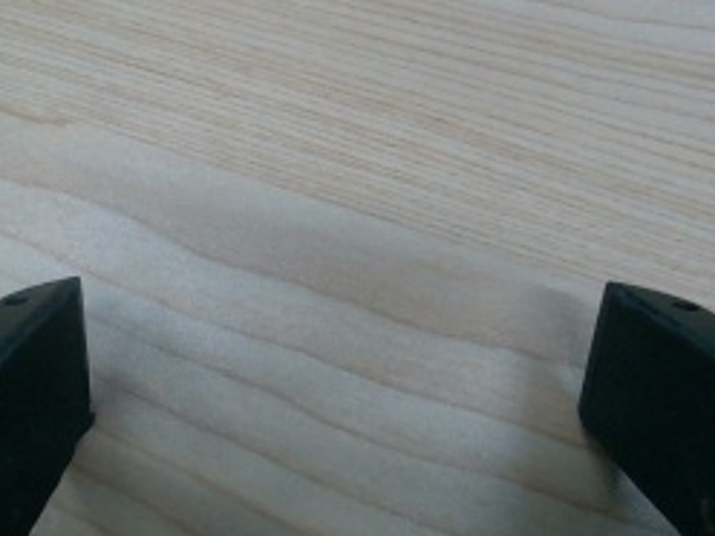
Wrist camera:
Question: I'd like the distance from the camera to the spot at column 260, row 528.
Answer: 9.1 cm.

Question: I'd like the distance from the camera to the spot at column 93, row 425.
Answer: 9.6 cm.

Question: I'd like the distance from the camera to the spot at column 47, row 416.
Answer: 7.3 cm.

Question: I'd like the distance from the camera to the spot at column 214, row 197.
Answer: 11.9 cm.

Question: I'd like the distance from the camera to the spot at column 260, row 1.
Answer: 14.7 cm.

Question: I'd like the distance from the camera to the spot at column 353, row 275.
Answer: 11.4 cm.

